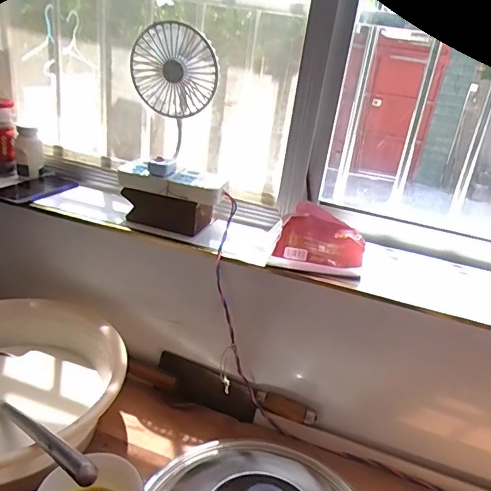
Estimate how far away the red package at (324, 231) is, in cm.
73.7
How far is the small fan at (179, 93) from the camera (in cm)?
78.5
